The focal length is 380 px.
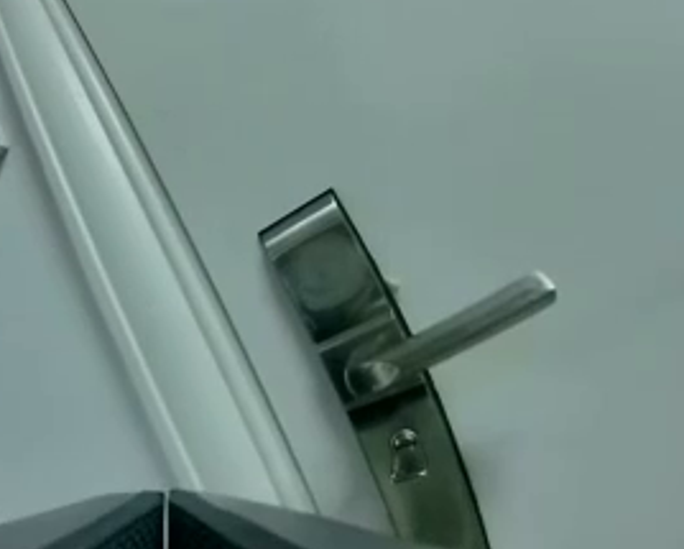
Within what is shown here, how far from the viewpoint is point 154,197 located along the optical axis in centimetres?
33.2

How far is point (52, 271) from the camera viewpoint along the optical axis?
14.06 inches

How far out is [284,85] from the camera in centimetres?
30.9

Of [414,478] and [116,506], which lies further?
[414,478]

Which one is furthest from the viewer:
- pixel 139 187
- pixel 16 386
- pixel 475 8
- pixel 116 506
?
pixel 16 386

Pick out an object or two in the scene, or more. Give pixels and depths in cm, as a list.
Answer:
- handle [463,333]: 23.5 cm
- key [407,458]: 29.9 cm

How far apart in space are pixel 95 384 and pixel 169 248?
0.185 metres

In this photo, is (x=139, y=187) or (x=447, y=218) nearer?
(x=447, y=218)

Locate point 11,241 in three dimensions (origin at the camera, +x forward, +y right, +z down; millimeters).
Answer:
(367, -409, -53)

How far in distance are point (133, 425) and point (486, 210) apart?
37.8 centimetres

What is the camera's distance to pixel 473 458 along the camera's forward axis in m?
0.298

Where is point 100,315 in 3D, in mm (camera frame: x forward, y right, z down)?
(347, -247, 42)

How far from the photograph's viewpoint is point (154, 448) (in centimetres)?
34.3

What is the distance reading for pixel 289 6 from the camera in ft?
1.001

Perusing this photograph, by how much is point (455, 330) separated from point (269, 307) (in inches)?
5.88

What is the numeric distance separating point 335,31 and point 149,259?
25.5 cm

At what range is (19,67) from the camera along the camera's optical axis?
0.328m

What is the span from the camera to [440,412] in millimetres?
295
